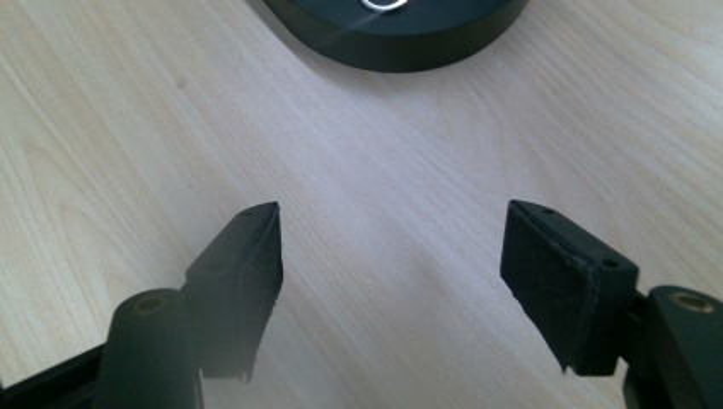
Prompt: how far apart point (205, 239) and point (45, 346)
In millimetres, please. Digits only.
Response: 85

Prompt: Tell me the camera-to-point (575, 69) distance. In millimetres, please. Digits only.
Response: 181

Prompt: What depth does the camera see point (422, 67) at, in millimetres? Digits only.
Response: 180

